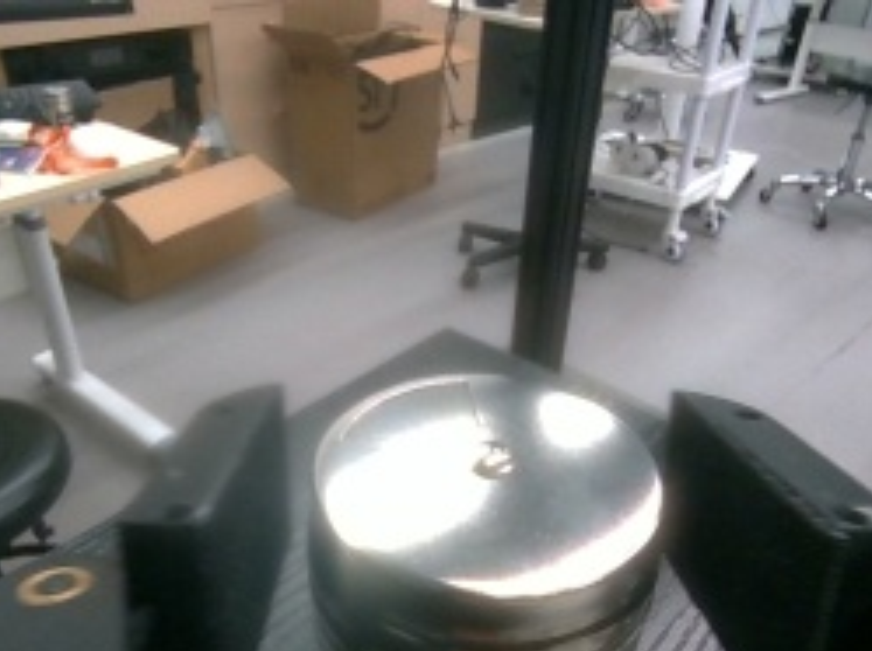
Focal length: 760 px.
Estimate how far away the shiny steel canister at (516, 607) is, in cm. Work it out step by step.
Actual size ≈ 3.1 cm
Edge pixels: (316, 607), (642, 607)
Size in the image = 642 - 316 = 326 px
Depth = focal length · actual size / size in the image = 760 · 3.1 / 326 = 7.2 cm
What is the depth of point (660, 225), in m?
2.626
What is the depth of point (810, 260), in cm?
242.2
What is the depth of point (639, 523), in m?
0.070
